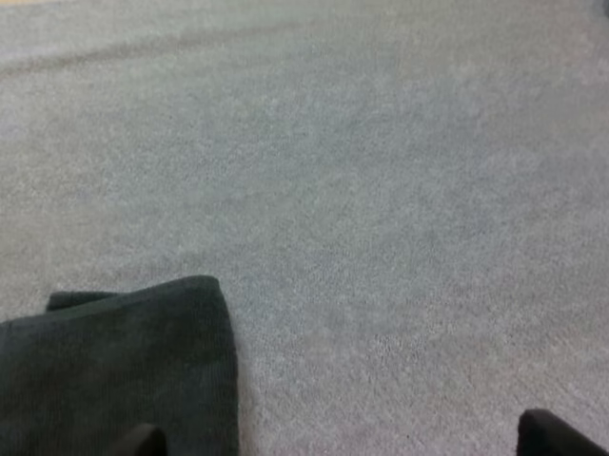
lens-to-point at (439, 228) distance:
13.3 in
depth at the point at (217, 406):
11.3 in
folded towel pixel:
(115, 371)
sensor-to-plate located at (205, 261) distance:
not in this picture
